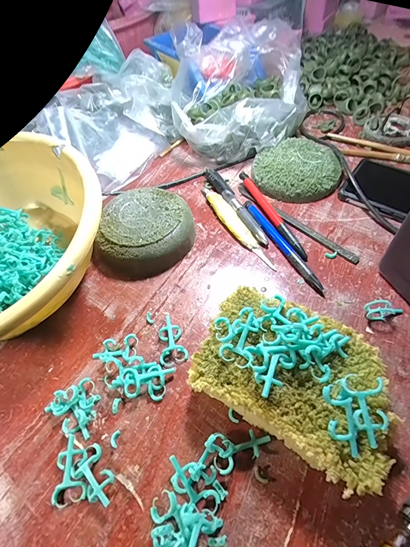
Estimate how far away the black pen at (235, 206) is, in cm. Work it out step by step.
Opposite edges: (206, 169), (268, 245)
True size across the line of sight ≈ 11.6 cm
Size in the image = √((268 − 206)² + (245 − 169)²) = 98 px
Focal length ≈ 300 px
Distance from the camera = focal length × true size / size in the image = 300 × 11.6 / 98 = 35.5 cm
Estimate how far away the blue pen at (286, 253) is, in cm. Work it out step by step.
Opposite edges: (245, 201), (324, 296)
True size across the line of sight ≈ 13.0 cm
Size in the image = √((324 − 245)² + (296 − 201)²) = 124 px
Distance from the camera = focal length × true size / size in the image = 300 × 13.0 / 124 = 31.5 cm
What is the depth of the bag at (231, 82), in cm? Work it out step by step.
Opposite edges: (237, 21), (236, 160)
True size across the line of sight ≈ 19.6 cm
Size in the image = √((237 − 236)² + (160 − 21)²) = 139 px
Distance from the camera = focal length × true size / size in the image = 300 × 19.6 / 139 = 42.3 cm
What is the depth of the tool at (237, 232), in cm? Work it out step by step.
Opposite edges: (211, 190), (272, 270)
True size across the line of sight ≈ 11.3 cm
Size in the image = √((272 − 211)² + (270 − 190)²) = 101 px
Distance from the camera = focal length × true size / size in the image = 300 × 11.3 / 101 = 33.6 cm
